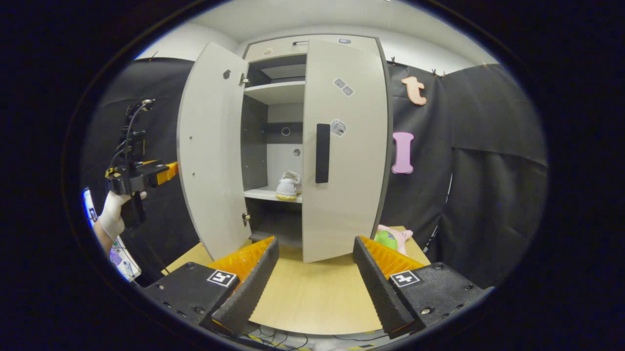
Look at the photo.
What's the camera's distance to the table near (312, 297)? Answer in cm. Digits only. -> 38.8
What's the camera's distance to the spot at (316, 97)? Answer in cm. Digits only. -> 34.1
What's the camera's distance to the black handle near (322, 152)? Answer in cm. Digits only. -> 35.9
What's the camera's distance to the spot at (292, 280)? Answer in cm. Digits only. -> 46.9
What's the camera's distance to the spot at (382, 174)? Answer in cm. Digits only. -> 44.4
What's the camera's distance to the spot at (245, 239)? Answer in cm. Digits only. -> 52.1
